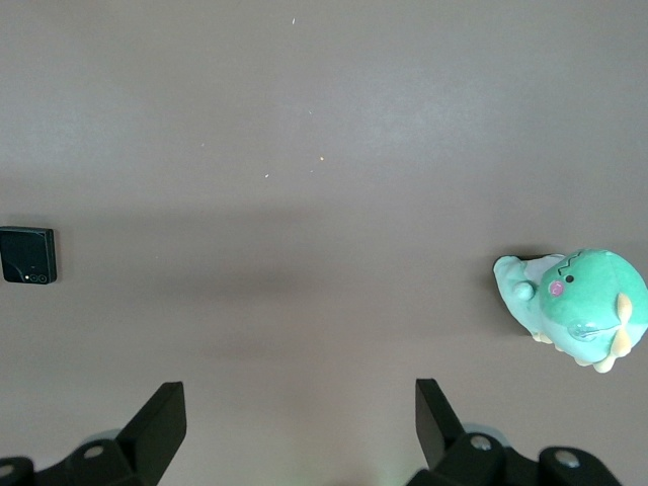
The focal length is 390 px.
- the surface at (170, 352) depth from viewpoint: 61.4 centimeters
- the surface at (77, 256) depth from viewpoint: 58.5 centimeters
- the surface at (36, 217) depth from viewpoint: 57.4 centimeters
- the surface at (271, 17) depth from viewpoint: 50.6 centimeters
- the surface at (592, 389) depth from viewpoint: 60.1 centimeters
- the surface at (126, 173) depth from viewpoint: 55.6 centimeters
